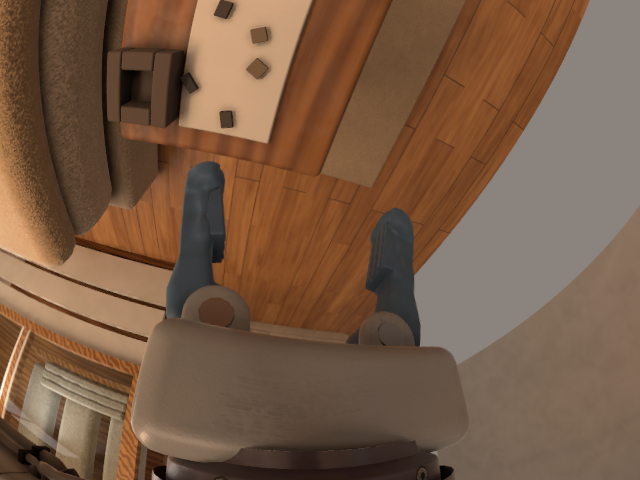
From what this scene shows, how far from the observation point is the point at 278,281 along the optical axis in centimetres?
197.7

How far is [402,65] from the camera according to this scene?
924 mm

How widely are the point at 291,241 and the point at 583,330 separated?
3665 mm

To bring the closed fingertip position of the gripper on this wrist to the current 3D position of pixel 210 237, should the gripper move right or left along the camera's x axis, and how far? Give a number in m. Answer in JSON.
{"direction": "left", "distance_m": 0.028}

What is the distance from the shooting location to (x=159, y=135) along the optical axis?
38.5cm

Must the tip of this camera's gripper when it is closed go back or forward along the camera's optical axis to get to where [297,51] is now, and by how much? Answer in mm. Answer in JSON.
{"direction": "forward", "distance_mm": 190}

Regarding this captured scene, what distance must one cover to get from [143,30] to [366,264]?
1.792 metres

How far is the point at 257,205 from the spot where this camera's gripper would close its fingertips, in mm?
1404

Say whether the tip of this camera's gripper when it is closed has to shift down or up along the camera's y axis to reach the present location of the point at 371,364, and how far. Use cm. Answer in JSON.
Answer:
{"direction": "down", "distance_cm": 4.3}

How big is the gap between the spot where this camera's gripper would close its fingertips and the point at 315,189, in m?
1.313

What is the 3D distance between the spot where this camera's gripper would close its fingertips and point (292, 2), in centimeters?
32.7

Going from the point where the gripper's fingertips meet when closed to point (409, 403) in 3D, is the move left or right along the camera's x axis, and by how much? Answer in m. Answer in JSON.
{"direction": "right", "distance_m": 0.026}

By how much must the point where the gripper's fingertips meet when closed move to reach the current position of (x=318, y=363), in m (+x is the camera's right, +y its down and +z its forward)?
(0.007, 0.041, -0.075)

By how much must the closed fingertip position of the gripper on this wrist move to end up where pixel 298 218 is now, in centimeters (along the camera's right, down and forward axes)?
(-11.8, -10.8, 142.8)

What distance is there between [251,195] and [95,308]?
1333mm

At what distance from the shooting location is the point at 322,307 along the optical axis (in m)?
2.263

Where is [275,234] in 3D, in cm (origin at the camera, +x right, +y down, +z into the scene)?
(-27.6, -3.4, 163.4)

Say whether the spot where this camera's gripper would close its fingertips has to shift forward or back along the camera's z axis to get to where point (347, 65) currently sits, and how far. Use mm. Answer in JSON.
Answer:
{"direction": "forward", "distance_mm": 207}

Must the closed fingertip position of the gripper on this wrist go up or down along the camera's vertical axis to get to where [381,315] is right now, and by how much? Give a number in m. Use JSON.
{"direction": "down", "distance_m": 0.041}

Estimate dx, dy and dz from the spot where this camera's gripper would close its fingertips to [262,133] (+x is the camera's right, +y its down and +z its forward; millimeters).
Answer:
(-84, -153, 274)
